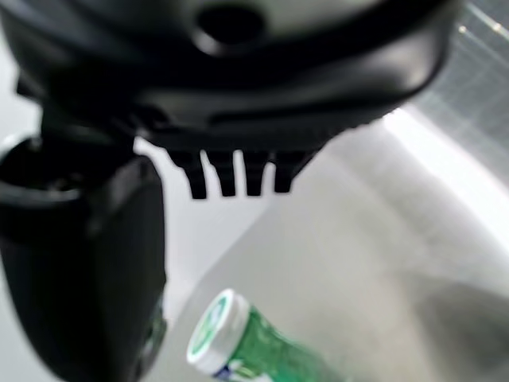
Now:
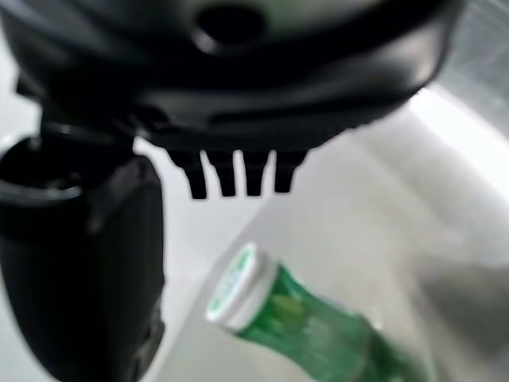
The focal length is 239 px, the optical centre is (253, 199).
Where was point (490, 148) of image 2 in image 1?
[471, 215]
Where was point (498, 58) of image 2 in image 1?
[482, 121]
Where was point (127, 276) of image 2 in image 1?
on the gripper
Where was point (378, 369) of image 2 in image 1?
out of view
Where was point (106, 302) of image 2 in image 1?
on the gripper
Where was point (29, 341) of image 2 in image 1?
on the gripper
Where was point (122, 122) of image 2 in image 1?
on the gripper
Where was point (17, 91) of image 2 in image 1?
on the gripper
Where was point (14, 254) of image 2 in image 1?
on the gripper
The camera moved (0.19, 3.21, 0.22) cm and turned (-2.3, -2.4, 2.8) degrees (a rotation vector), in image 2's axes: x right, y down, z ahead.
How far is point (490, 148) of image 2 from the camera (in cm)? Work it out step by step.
Match in image 1: (471, 215)
Lens distortion: small
Without the rotation = (471, 215) rotated by (2.3, 2.4, -2.8) degrees = (490, 195)
Shift in y = 195 − 148 = 47 px
Pixels from centre = 195 − 199 = -4 px
Depth = (focal length × move down − pixels from centre × move ahead) ÷ shift = (239 × 3.21 − (-4) × 0.22) ÷ 47 = (767.19 − (-0.88)) ÷ 47 = 768.07 ÷ 47 = 16.3 cm
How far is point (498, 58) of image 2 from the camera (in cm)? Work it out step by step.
Match in image 1: (482, 121)
Lens distortion: too large to triangulate
Depth ≈ 20.1 cm
